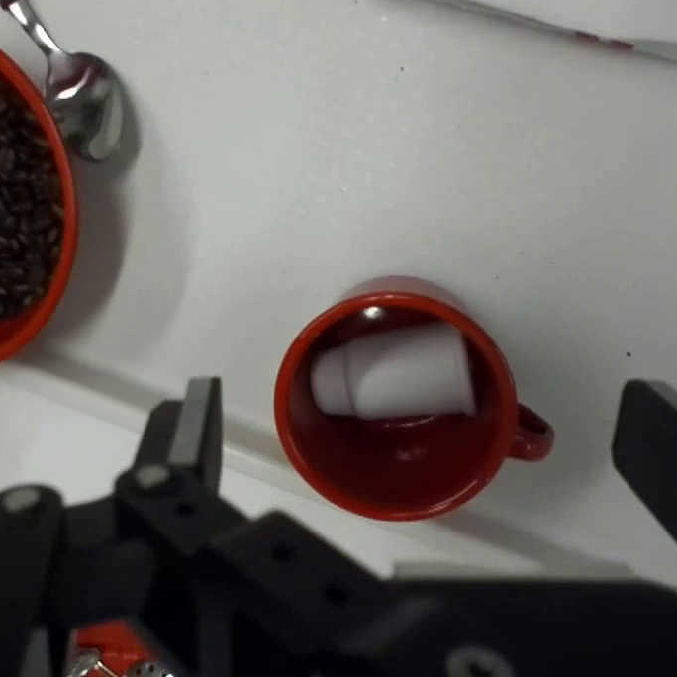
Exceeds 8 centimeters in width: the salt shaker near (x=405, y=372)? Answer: no
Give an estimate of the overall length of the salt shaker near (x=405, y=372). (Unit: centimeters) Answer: 7.1 centimeters
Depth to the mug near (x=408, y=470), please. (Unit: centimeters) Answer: 33.2 centimeters
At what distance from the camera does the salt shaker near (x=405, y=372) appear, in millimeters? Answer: 318 millimeters
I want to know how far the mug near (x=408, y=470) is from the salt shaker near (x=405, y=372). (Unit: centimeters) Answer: 4.8 centimeters
